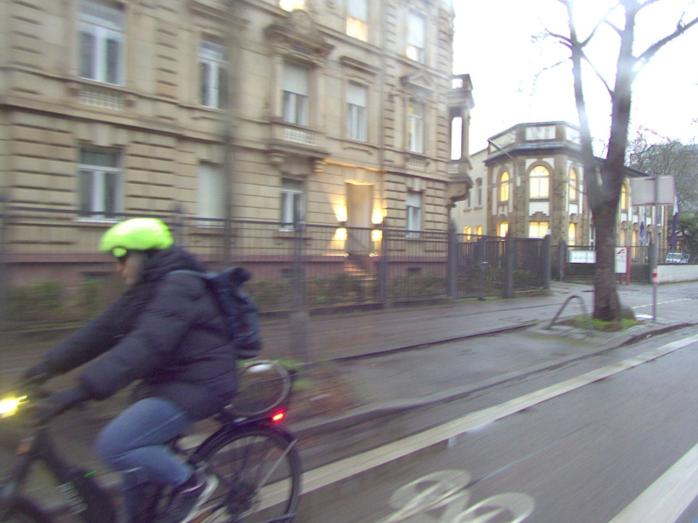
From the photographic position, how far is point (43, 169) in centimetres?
1196

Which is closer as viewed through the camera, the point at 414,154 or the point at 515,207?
the point at 414,154

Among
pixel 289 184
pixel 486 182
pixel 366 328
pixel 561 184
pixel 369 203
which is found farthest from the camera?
pixel 486 182

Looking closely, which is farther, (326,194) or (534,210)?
(534,210)

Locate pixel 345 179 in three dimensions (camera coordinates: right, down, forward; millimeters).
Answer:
(-118, -3063, 18326)

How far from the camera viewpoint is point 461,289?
45.1 ft

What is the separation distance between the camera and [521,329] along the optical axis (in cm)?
974

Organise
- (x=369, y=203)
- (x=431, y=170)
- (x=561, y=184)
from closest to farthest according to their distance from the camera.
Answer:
(x=369, y=203) → (x=431, y=170) → (x=561, y=184)

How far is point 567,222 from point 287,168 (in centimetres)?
2068

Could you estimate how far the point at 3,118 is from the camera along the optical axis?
456 inches

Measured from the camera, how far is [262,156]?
16.1 meters

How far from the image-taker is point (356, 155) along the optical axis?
18681 millimetres

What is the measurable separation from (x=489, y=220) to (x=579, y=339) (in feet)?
87.1

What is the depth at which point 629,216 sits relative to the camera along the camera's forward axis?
120 ft

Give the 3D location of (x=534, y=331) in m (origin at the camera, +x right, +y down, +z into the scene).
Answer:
(3.73, 1.35, 9.50)

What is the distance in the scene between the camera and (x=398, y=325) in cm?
933

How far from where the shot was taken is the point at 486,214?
115 feet

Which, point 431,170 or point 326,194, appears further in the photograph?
point 431,170

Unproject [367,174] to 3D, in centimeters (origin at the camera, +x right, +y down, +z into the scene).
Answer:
(76, -340, 1907)

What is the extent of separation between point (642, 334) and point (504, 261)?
616cm

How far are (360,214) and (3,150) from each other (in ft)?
40.7

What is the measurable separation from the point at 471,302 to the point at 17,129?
12.4 m

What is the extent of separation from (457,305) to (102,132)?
10.5 metres
